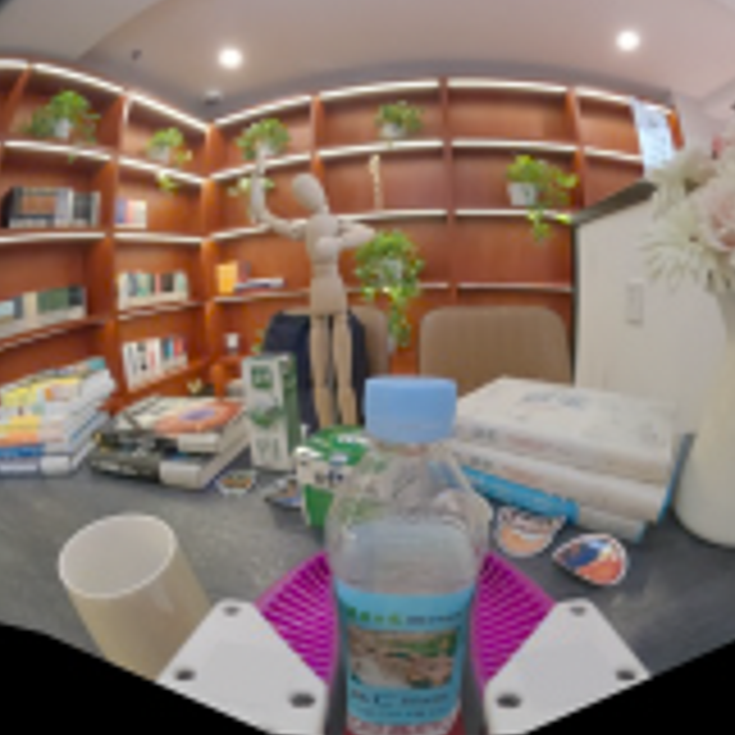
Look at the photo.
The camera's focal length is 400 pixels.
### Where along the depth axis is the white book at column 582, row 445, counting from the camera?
292 mm

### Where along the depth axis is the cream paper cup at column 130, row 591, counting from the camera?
137 mm

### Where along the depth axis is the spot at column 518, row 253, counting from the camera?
2189 mm

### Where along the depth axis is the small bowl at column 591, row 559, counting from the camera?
239 mm

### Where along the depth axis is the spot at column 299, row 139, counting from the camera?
2313 mm

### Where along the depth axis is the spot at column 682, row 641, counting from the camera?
137 mm

